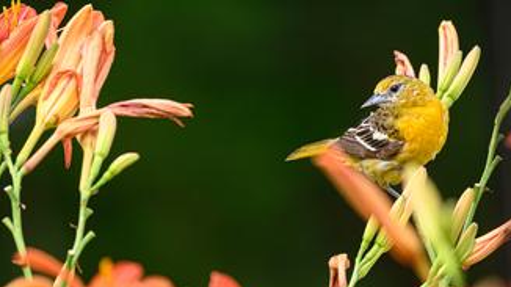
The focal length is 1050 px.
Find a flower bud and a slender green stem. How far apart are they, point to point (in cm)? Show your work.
Flower bud: pixel (33, 47), depth ≈ 87.3 cm
Slender green stem: pixel (18, 228), depth ≈ 86.2 cm
Offset in the image plane ≈ 15.1 cm
Depth offset = 87.3 - 86.2 = 1.1 cm
Total distance = sqrt(offset in the image plane^2 + depth offset^2) = sqrt(15.1^2 + 1.1^2) = 15.1 cm
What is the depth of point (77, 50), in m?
0.920
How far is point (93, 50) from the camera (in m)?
0.892
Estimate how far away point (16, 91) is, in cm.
91.9
